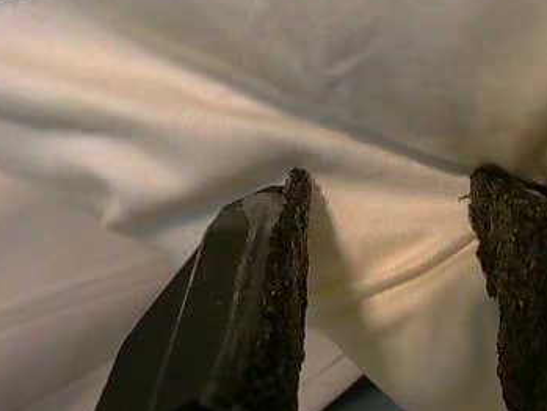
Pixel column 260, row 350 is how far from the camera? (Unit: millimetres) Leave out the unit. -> 70
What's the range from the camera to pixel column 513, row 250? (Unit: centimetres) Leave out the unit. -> 8.8
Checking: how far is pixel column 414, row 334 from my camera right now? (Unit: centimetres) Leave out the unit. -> 11.8
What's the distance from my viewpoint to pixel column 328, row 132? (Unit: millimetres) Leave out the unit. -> 105
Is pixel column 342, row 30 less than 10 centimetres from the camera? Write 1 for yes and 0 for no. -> 1
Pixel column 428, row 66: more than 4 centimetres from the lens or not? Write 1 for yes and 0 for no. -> 1
